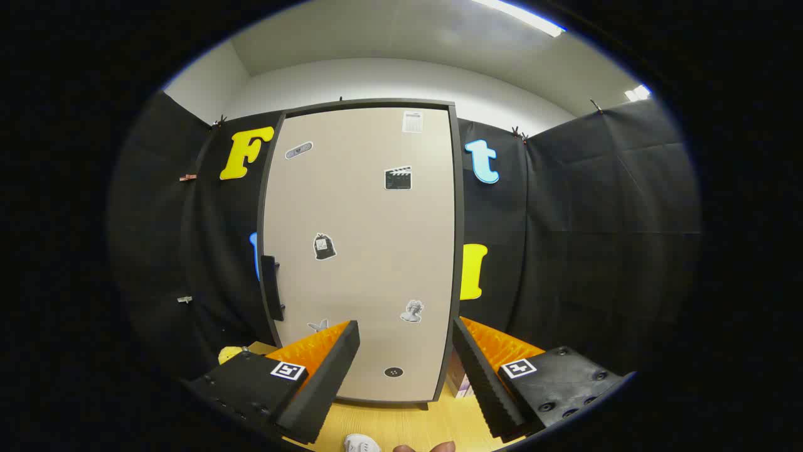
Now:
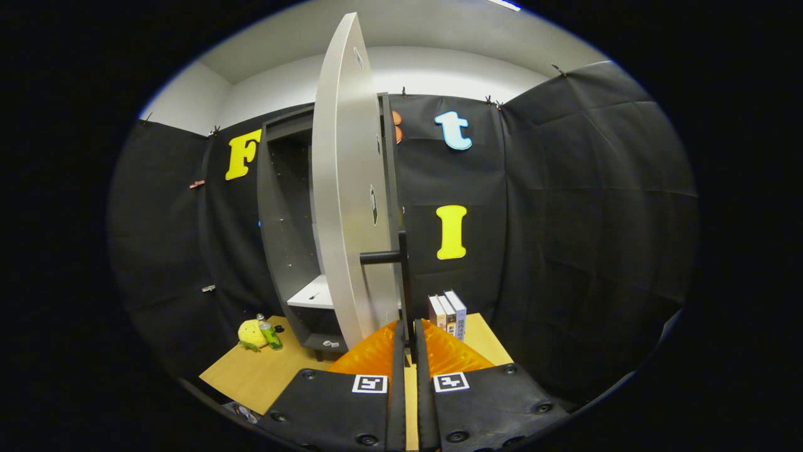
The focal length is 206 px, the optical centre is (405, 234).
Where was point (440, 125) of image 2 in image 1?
[469, 153]
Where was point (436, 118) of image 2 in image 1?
[467, 145]
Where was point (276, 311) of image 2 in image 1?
[262, 336]
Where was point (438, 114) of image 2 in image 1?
[468, 141]
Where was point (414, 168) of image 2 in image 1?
hidden
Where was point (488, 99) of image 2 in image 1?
[515, 130]
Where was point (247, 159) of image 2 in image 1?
[248, 159]
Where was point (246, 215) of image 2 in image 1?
[238, 224]
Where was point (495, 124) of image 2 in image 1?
[520, 159]
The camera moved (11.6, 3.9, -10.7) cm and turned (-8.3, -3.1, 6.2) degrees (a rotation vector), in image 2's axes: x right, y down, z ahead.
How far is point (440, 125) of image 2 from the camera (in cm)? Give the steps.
Match in image 1: (469, 153)
Lens distortion: too large to triangulate
Depth by eye ≈ 90.9 cm
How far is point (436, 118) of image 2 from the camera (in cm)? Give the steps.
Match in image 1: (467, 145)
Lens distortion: too large to triangulate
Depth by eye ≈ 89.7 cm
